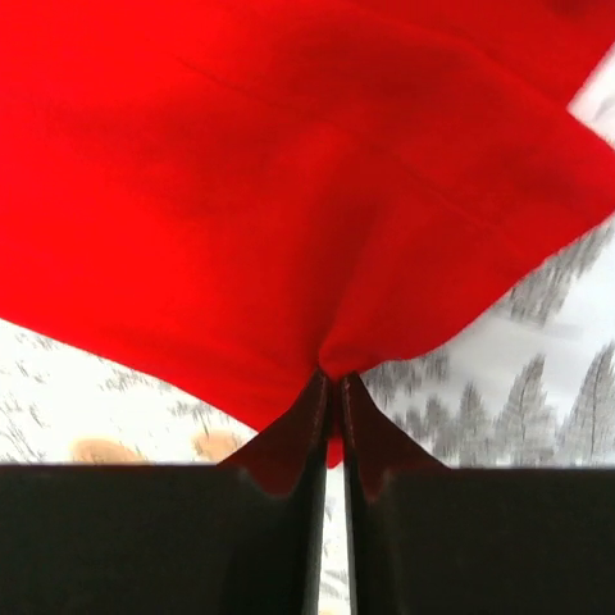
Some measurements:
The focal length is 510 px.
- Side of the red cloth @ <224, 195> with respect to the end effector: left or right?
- Left.
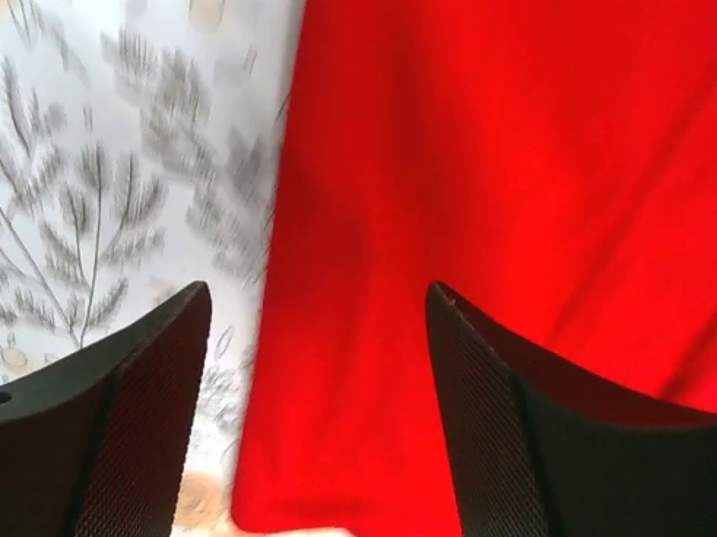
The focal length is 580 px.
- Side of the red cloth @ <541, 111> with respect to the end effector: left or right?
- Right.
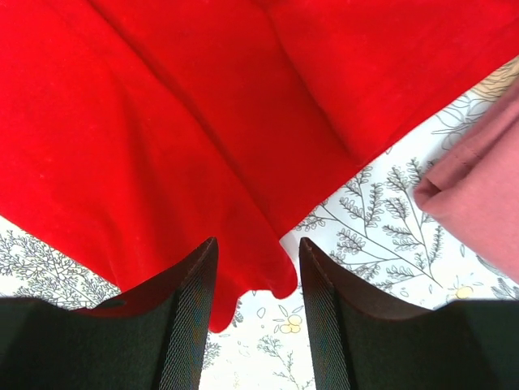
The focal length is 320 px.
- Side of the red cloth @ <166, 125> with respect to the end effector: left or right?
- Left.
